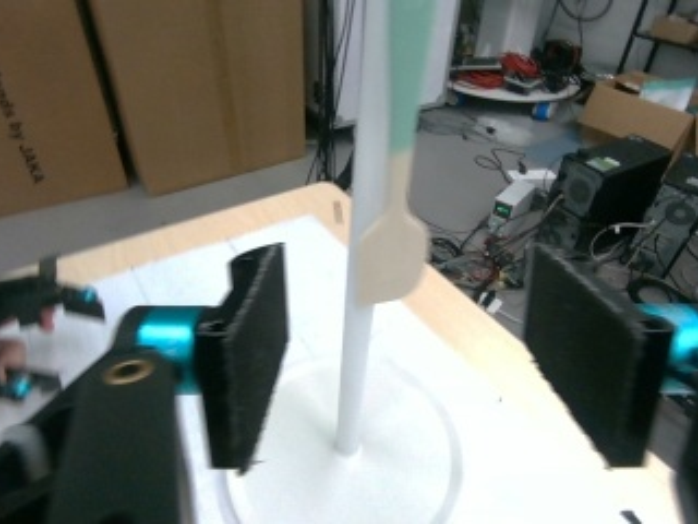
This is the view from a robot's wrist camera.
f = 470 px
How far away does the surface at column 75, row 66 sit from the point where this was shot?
around 1632 millimetres
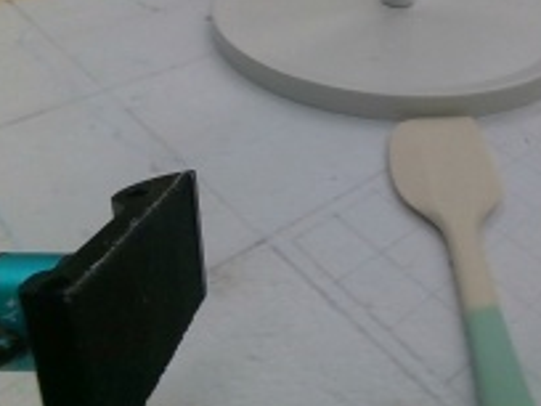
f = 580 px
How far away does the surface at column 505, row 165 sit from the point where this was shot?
around 222 millimetres
